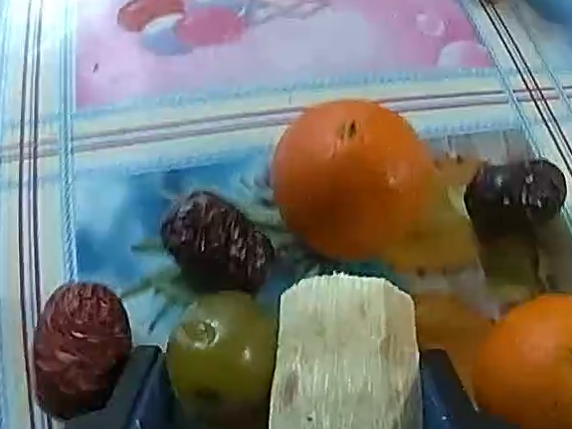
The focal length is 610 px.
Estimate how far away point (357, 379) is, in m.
0.10
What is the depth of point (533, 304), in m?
0.12
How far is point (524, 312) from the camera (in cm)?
11.9
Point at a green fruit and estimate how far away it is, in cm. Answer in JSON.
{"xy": [224, 340], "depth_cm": 11.4}
